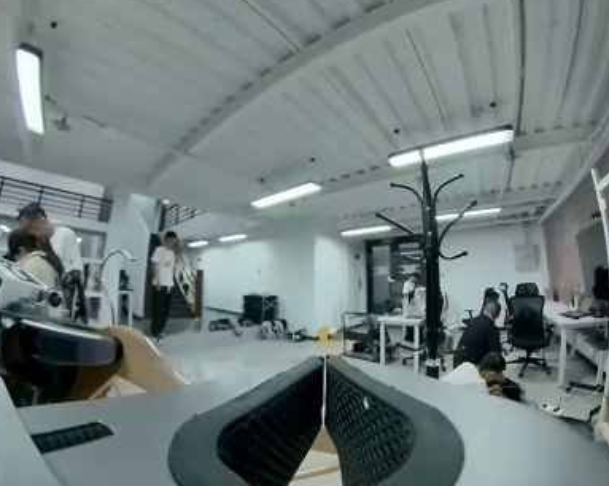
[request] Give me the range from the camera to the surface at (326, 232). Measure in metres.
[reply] 5.2
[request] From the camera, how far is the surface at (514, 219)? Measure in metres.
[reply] 4.1
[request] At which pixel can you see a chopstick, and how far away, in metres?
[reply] No chopstick in view
